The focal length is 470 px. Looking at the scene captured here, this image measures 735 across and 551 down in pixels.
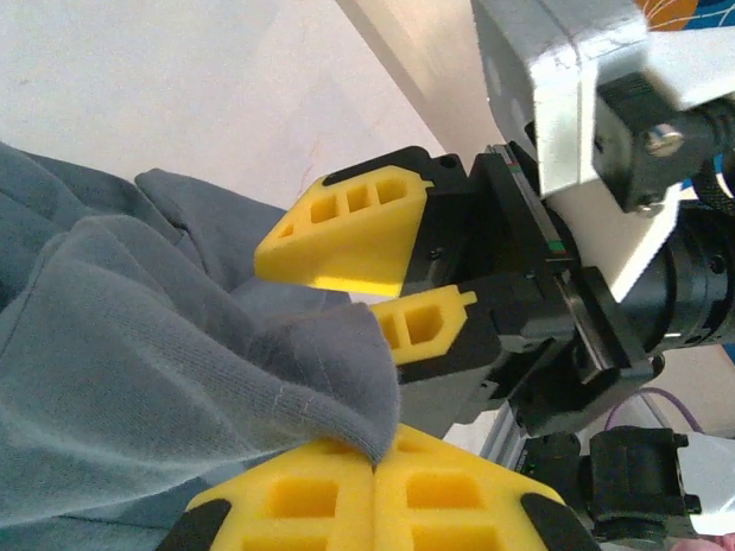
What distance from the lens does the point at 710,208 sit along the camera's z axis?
158 millimetres

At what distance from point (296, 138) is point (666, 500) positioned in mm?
431

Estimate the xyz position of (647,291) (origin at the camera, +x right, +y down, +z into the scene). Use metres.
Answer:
(0.089, 0.005, 0.148)

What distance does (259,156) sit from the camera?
41.2 cm

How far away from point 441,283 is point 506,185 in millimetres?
53

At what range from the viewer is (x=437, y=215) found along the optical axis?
0.519 ft

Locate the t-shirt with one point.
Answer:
(166, 346)

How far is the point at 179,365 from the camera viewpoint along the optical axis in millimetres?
94

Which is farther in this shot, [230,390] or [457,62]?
[457,62]

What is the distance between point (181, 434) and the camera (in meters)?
0.095

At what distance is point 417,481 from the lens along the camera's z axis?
0.233 ft

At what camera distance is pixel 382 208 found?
154mm

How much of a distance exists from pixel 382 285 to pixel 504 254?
55 mm

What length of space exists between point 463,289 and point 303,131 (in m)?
0.372

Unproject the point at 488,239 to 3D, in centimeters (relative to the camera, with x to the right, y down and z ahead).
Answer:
(4.0, -1.2, 15.3)

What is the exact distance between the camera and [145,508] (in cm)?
23.3

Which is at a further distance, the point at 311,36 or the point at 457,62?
the point at 457,62
